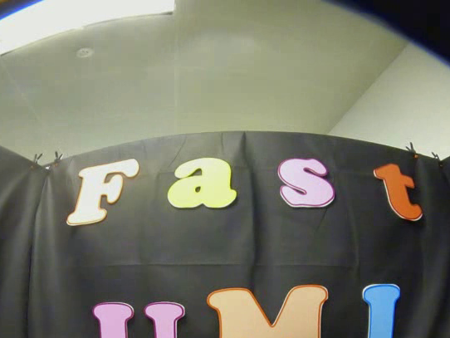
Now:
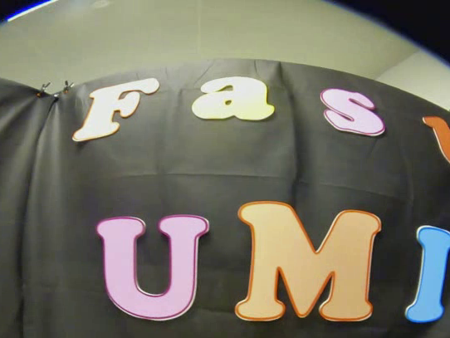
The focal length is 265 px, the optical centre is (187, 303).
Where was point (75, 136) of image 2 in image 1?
[68, 220]
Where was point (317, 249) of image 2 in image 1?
[273, 323]
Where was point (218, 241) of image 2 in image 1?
[193, 321]
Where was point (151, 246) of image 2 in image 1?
[139, 327]
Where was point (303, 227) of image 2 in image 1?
[260, 307]
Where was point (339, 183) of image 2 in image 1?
[291, 261]
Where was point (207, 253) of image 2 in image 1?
[184, 332]
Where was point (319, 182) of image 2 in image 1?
[273, 263]
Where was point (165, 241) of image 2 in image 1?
[150, 323]
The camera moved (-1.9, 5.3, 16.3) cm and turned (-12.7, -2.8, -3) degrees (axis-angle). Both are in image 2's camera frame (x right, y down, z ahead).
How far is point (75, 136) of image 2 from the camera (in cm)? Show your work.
Match in image 1: (68, 220)
Lens distortion: too large to triangulate
Depth ≈ 67.9 cm
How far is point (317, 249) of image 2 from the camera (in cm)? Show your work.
Match in image 1: (273, 323)
Lens distortion: too large to triangulate
Depth ≈ 55.2 cm
